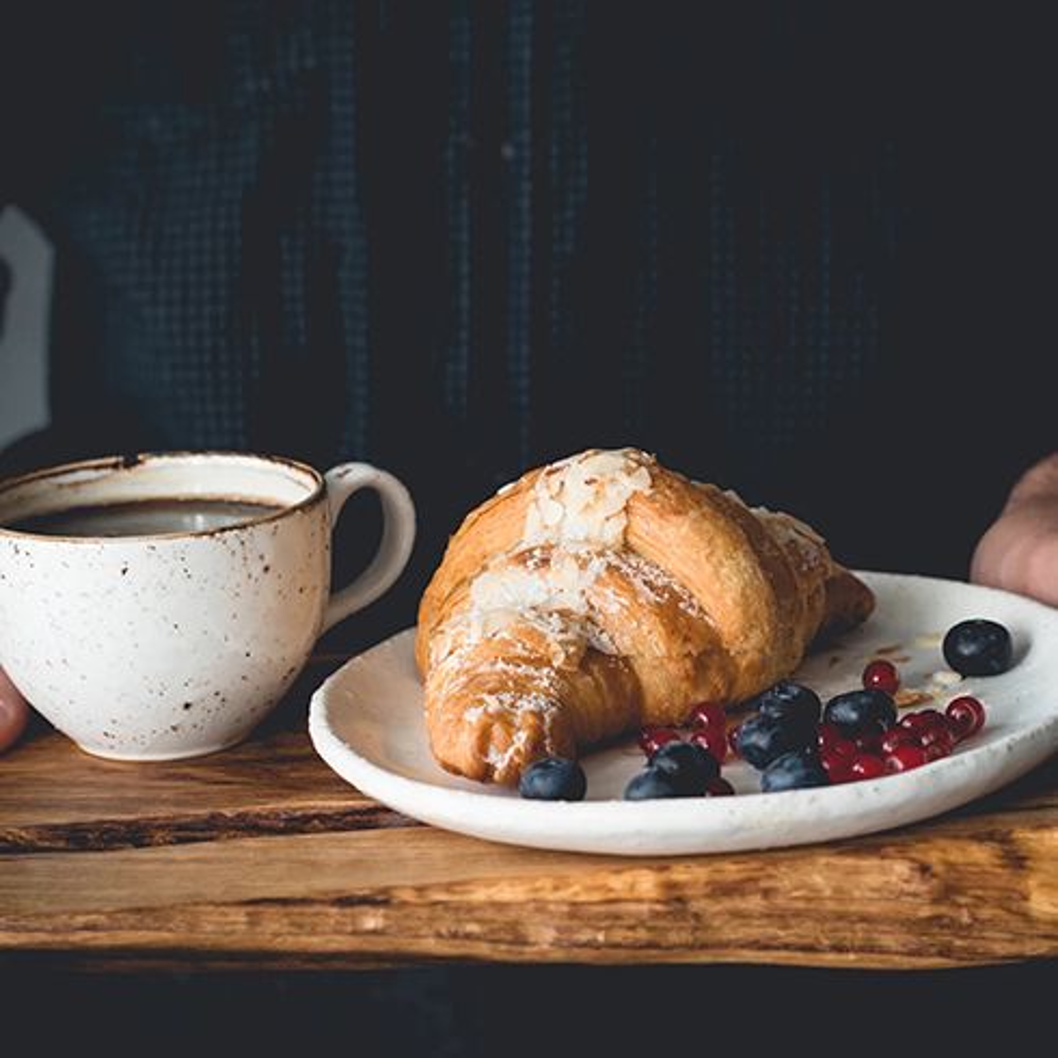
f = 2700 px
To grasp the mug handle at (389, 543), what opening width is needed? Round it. ~2 cm.
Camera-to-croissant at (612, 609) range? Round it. ~65 cm.
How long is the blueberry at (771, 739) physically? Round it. ~2 cm.
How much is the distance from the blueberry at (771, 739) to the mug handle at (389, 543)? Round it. ~13 cm.
